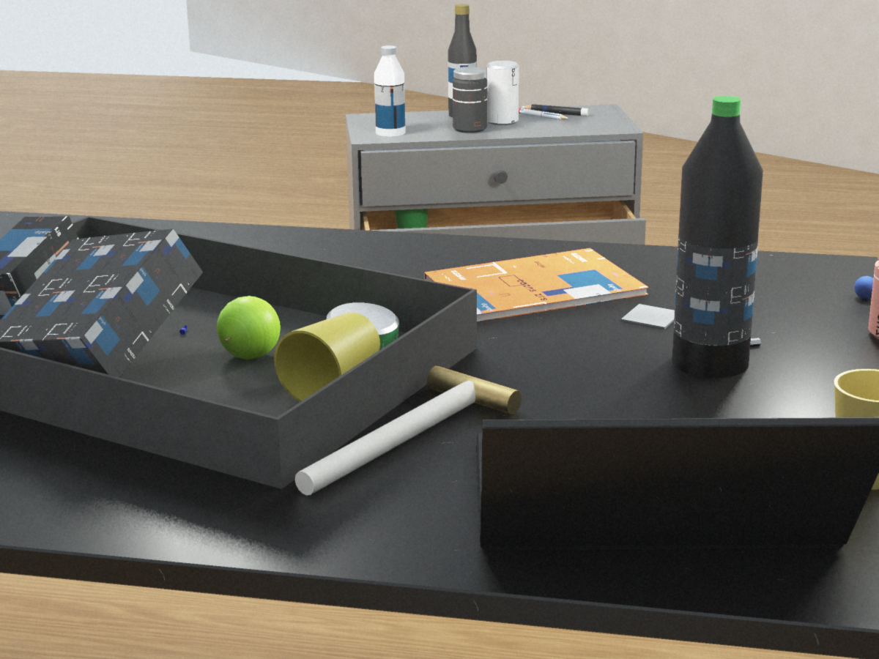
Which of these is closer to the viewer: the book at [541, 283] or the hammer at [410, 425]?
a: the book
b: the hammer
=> b
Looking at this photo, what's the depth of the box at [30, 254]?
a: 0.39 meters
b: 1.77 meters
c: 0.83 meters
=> b
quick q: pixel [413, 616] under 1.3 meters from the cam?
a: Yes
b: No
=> b
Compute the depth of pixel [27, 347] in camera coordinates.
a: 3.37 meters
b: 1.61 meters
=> b
